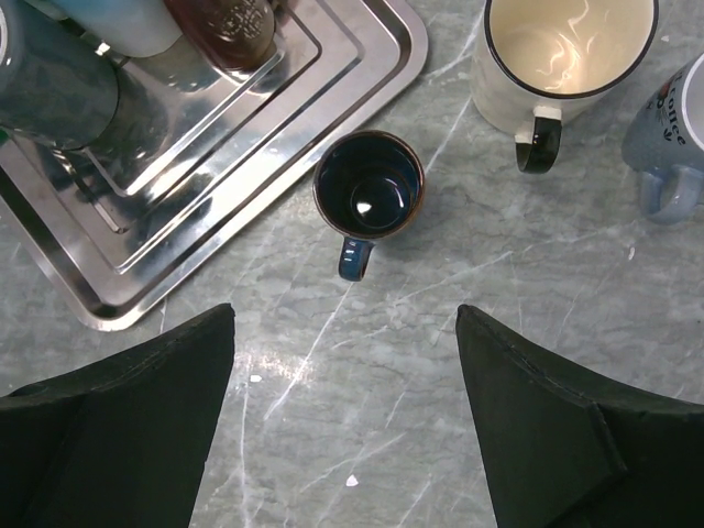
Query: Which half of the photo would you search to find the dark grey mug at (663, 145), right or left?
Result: right
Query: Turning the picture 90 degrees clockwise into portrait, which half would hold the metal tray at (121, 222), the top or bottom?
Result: top
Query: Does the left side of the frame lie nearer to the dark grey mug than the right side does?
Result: no
